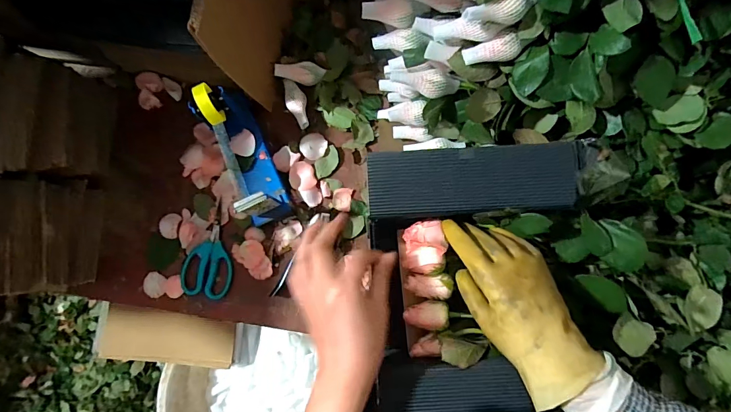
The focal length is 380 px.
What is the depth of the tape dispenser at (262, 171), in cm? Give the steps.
Opposite edges: (205, 83), (281, 219)
True size parallel to the image plane: about 21.7 cm
Apparent size = sqrt((281 - 205)^2 + (219 - 83)^2) = 156 px
Depth = focal length * true size / apparent size = 380 * 21.7 / 156 = 52.9 cm
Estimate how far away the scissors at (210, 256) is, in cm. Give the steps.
Opposite edges: (215, 222), (215, 299)
True size parallel to the image plane: about 11.7 cm
Apparent size = 299 - 222 = 77 px
Depth = focal length * true size / apparent size = 380 * 11.7 / 77 = 57.7 cm
